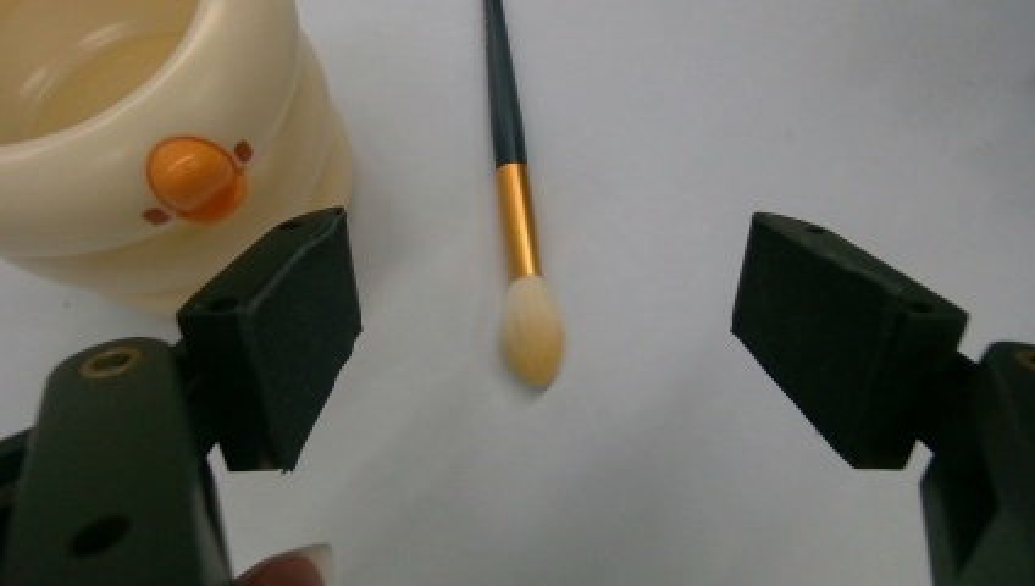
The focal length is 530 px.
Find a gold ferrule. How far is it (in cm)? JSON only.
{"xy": [511, 174], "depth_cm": 20.4}
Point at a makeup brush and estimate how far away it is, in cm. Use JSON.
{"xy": [533, 325], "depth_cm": 18.3}
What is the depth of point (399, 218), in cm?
20.5
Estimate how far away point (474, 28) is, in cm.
23.1
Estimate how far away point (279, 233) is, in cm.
9.5
